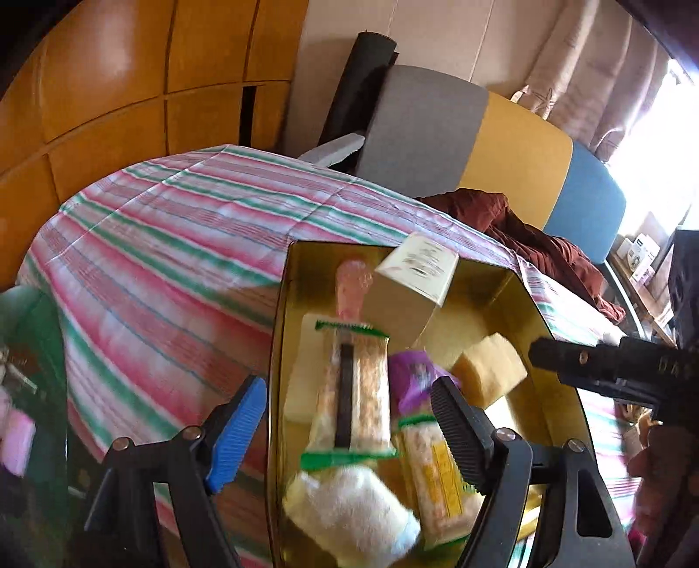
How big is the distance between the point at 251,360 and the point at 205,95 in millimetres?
913

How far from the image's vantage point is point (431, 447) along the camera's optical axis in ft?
0.548

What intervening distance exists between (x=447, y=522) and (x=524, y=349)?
0.729ft

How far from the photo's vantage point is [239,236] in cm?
32.1

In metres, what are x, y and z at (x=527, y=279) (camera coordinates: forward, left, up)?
(0.415, -0.332, 0.049)

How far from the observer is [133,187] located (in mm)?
375

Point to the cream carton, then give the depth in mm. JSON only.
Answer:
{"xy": [413, 279], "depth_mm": 187}

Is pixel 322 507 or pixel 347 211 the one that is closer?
pixel 322 507

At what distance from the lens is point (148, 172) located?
1.376 feet

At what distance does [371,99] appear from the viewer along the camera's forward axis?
0.809 m

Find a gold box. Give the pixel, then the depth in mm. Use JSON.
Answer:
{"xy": [510, 309], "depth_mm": 297}

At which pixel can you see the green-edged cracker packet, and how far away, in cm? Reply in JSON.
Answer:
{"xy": [354, 389], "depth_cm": 17.0}

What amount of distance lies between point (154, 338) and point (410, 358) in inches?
9.04

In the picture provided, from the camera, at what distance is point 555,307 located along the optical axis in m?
0.364

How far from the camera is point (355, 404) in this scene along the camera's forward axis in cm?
16.3

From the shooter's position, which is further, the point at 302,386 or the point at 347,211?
the point at 347,211

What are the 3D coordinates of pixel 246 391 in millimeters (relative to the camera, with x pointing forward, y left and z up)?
(96, 40, -33)

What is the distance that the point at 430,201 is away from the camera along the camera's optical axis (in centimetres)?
56.3

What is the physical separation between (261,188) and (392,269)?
0.339 m
